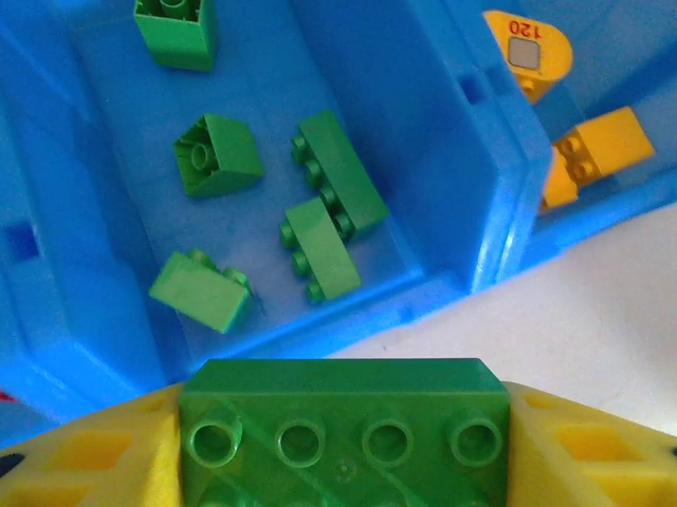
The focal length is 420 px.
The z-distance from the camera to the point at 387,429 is 8 centimeters.
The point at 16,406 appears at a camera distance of 19 centimeters.
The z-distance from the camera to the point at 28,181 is 12 centimeters.
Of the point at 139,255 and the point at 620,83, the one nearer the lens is the point at 139,255.
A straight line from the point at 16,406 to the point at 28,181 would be 14 centimeters long.
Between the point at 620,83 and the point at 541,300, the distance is 13 centimeters.
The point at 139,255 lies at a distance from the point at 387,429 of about 16 centimeters.
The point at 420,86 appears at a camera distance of 16 centimeters.
